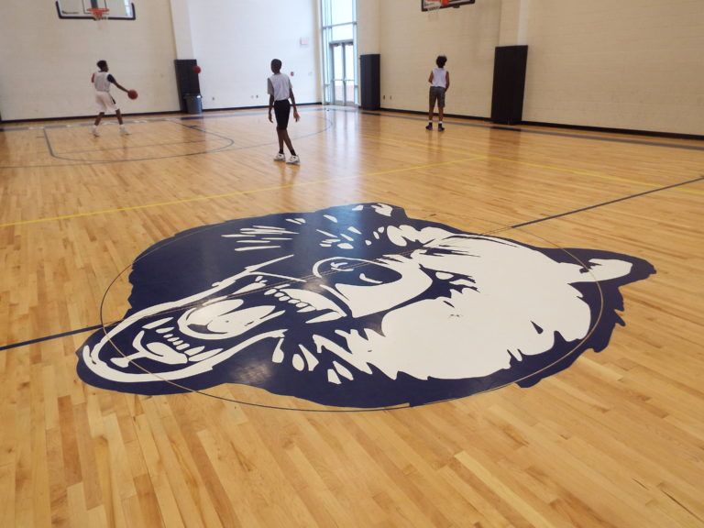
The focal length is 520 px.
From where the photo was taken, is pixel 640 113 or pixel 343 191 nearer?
pixel 343 191

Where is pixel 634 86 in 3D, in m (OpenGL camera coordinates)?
(5.23, 3.28, -9.56)

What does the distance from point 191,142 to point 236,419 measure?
9297 mm

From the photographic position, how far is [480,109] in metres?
13.0

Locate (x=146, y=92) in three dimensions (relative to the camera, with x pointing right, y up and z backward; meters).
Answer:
(-6.50, 5.43, -16.33)

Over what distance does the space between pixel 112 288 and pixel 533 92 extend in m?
10.6

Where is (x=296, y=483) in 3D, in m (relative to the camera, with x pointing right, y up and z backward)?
(-0.20, -0.80, -1.88)

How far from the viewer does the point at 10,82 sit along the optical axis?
1438 cm

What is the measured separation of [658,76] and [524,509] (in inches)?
386

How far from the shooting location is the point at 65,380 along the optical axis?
8.28ft

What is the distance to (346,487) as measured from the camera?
6.09ft

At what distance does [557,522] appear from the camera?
1681 millimetres

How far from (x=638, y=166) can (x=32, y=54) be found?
15527 millimetres

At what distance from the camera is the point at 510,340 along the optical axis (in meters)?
2.76

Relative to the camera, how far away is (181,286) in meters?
3.56

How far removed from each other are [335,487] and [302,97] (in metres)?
19.3

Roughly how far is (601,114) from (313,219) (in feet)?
25.8

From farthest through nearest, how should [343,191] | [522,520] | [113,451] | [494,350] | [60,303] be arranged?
[343,191] → [60,303] → [494,350] → [113,451] → [522,520]

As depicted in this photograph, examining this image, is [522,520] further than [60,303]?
No

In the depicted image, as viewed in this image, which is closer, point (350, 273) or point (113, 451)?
point (113, 451)

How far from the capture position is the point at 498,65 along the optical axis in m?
11.9

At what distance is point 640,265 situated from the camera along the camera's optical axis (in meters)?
3.81

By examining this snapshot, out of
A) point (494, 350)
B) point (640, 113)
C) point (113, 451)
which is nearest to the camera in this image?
point (113, 451)
